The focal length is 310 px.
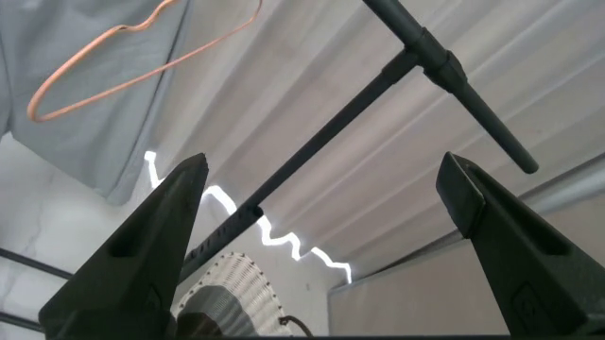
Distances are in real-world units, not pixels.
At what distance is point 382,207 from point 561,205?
64.2 centimetres

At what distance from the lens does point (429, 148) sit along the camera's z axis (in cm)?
115.7

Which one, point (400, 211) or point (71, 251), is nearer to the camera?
point (71, 251)

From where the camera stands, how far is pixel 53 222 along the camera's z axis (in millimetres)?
975

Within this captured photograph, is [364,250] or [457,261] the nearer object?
[457,261]

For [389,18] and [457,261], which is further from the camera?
[457,261]

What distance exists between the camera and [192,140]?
1.178m

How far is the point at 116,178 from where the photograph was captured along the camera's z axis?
0.727 meters

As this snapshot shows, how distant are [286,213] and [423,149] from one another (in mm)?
683

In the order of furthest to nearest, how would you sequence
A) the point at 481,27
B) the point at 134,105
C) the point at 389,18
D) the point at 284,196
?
the point at 284,196, the point at 481,27, the point at 134,105, the point at 389,18

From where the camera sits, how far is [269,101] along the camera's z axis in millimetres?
1074

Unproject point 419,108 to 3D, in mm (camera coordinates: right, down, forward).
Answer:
(406, -211, 1059)

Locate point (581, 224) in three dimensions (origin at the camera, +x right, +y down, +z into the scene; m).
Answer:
(0.939, 0.184, 1.021)

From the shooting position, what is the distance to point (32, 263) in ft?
2.884

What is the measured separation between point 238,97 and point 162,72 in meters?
0.527

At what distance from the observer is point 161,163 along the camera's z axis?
1.250m

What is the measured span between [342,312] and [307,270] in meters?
0.265

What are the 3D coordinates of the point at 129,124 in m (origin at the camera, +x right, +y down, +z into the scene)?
(-0.350, -0.093, 0.626)

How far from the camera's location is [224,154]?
121.5 centimetres

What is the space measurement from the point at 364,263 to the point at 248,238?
2.166ft

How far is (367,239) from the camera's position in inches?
61.04

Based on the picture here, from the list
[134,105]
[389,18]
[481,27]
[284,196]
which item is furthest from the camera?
[284,196]

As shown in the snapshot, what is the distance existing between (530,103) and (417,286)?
32.55 inches
